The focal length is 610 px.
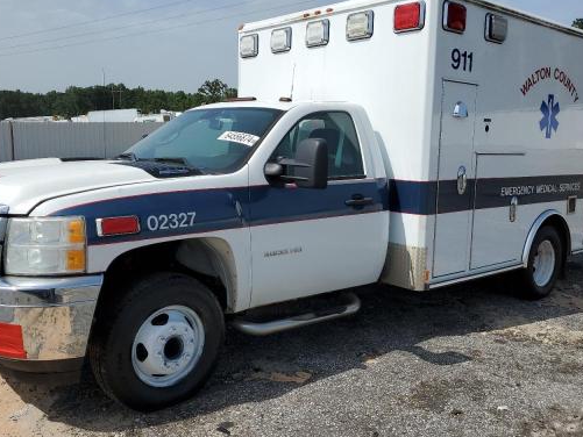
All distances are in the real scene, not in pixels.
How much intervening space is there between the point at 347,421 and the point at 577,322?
10.6ft

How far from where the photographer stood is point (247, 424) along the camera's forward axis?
3.67 m

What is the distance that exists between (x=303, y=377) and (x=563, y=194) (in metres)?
3.86

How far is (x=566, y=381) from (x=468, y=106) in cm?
232

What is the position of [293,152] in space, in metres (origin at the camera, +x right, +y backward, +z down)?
(0.02, -4.50, -0.48)

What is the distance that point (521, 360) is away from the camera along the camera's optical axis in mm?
4835

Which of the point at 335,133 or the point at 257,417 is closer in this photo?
the point at 257,417

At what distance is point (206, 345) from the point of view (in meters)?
3.92

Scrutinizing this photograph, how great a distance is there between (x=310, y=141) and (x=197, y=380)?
1.70m

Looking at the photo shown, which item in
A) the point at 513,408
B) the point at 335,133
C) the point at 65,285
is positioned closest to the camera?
the point at 65,285

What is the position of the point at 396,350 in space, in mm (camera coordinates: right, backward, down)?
(843, -4950, 1064)

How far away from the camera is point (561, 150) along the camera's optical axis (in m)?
6.45

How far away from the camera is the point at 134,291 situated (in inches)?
140

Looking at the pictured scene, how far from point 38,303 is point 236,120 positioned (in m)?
2.06

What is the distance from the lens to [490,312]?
6.11 m

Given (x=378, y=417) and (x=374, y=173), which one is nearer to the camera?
(x=378, y=417)

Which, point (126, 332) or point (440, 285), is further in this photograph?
point (440, 285)

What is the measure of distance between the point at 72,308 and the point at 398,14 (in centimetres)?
333

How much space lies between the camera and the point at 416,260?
4.96 metres

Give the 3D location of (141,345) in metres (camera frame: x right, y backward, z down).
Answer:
(-0.91, -3.67, 0.77)

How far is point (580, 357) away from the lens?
4966 mm

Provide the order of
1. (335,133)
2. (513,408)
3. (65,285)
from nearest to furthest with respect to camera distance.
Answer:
(65,285)
(513,408)
(335,133)

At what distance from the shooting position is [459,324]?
569 cm
